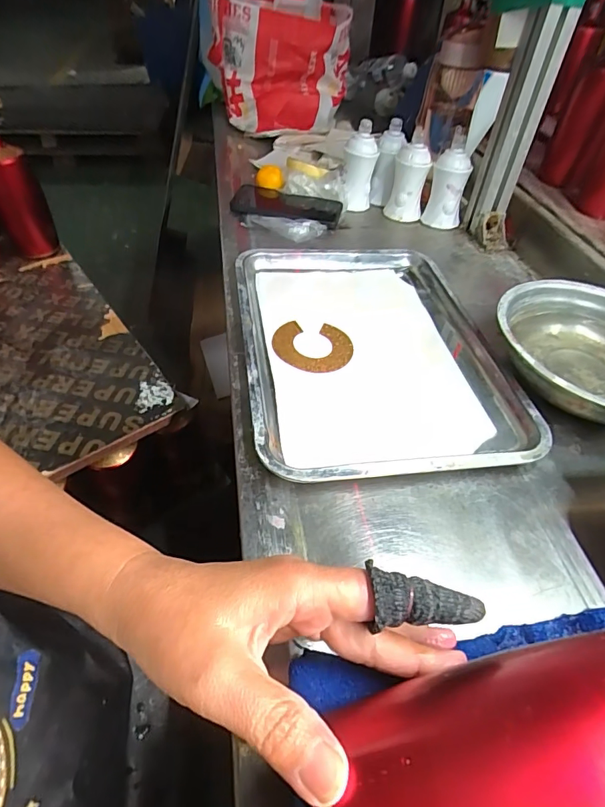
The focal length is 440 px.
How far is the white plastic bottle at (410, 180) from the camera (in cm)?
68.4
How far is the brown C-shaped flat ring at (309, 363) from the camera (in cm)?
46.3
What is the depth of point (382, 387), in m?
0.452
